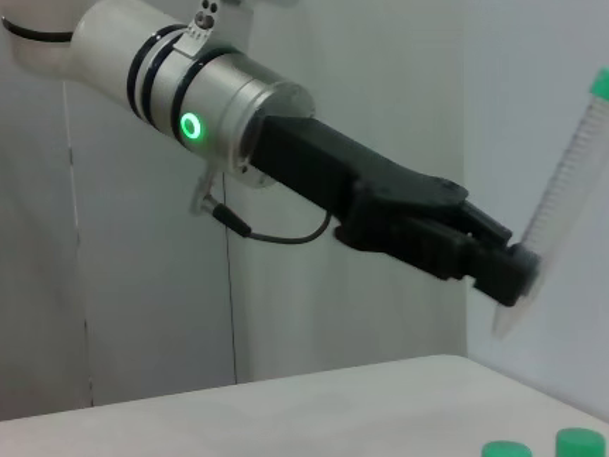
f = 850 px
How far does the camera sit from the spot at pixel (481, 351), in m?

0.930 m

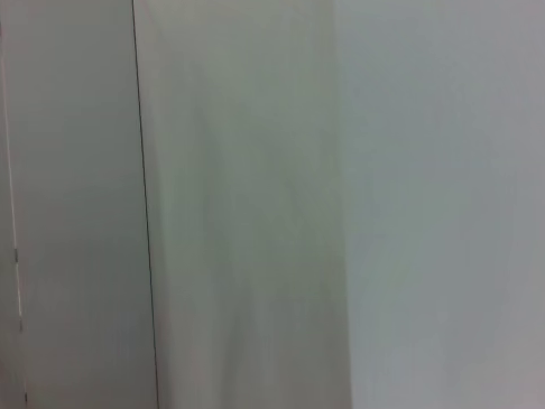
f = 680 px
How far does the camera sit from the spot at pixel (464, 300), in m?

0.616 m

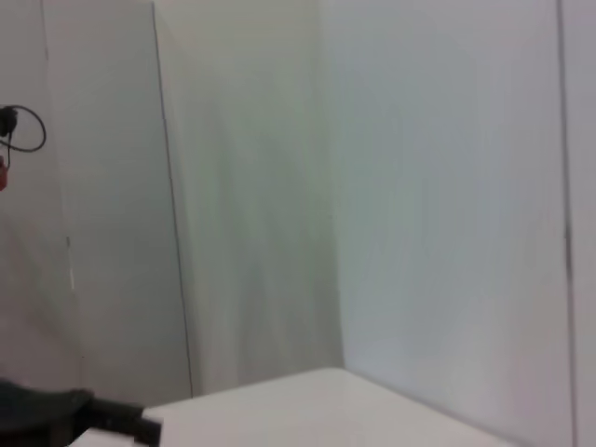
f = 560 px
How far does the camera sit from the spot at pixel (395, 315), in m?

0.761 m

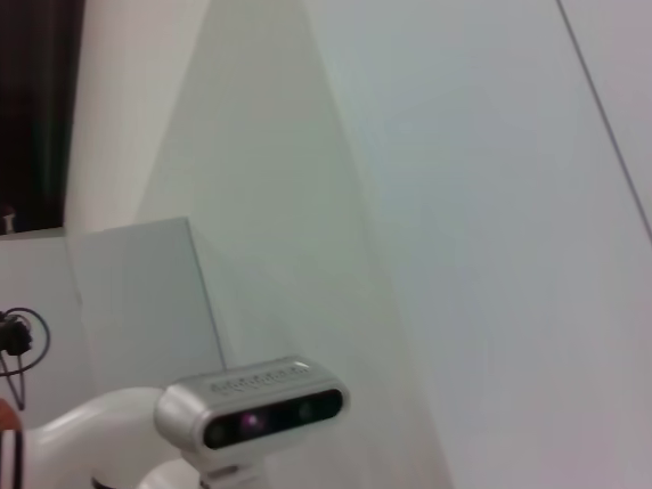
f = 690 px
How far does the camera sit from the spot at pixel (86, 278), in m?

1.628 m

